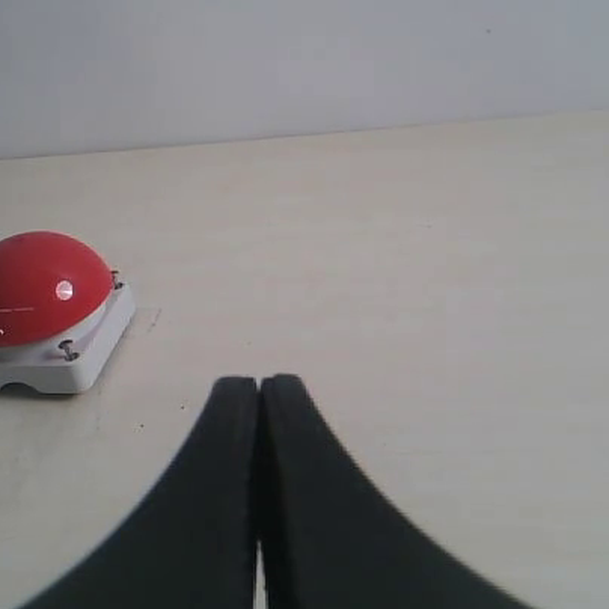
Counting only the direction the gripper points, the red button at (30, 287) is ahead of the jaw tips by 275 millimetres.
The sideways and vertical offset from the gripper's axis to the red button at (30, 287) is 120 millimetres to the left and 103 millimetres down.
